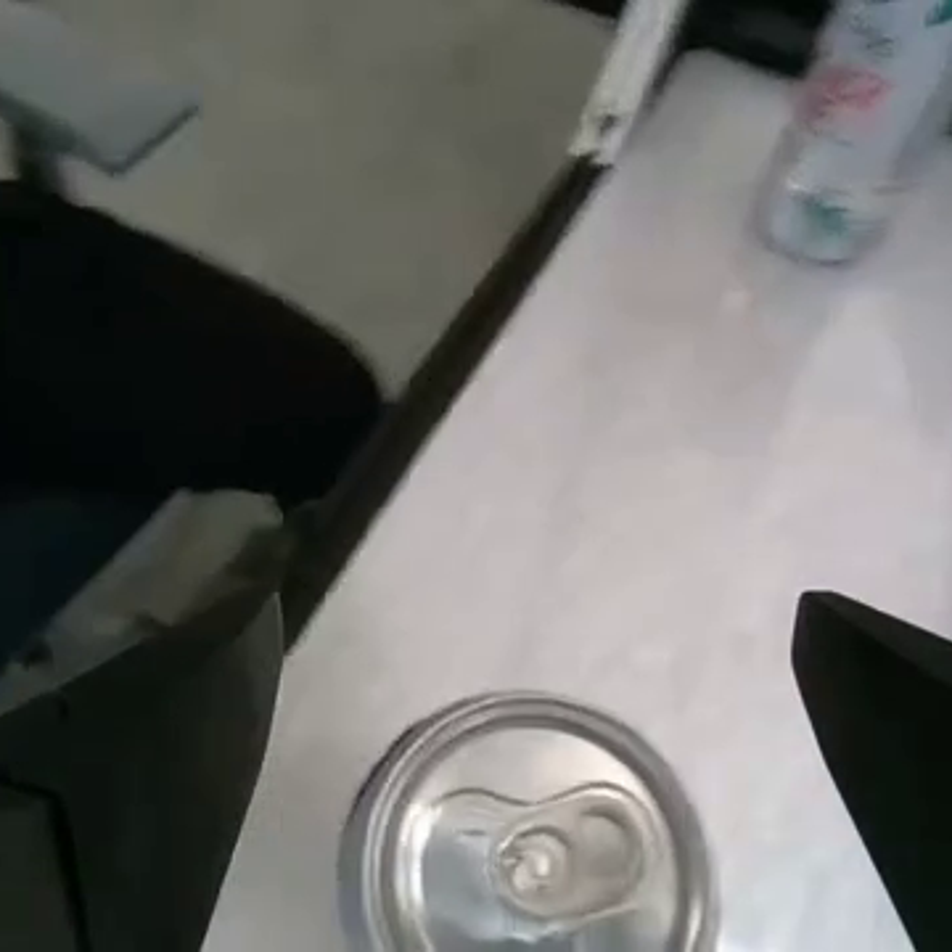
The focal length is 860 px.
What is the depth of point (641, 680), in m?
0.282
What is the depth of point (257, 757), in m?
0.097
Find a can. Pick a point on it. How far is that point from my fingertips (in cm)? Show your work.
Where the fingertips would meet: at (544, 626), depth ~ 10.9 cm
Can: at (908, 51), depth ~ 29.1 cm
Ahead = object depth - fingertip depth = 29.1 - 10.9 = 18.2 cm
Right of the fingertips ~ 14.3 cm
Down from the fingertips ~ -16.5 cm
Straight-line distance = sqrt(ahead**2 + right**2 + down**2) = sqrt(18.2**2 + 14.3**2 + (-16.5)**2) = 28.4 cm
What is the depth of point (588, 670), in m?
0.282
